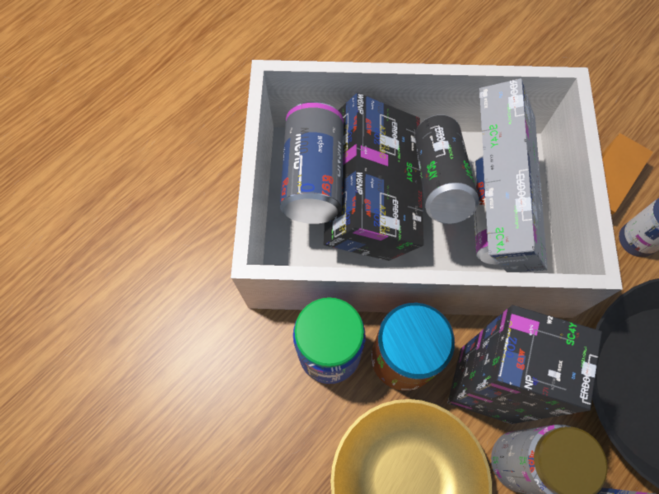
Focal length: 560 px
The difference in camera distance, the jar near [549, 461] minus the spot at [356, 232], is -13.0 cm.
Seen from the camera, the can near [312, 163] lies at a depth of 58.5 cm.
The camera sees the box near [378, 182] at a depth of 61.9 cm.
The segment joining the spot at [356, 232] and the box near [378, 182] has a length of 6.6 cm.
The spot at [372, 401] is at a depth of 62.5 cm.
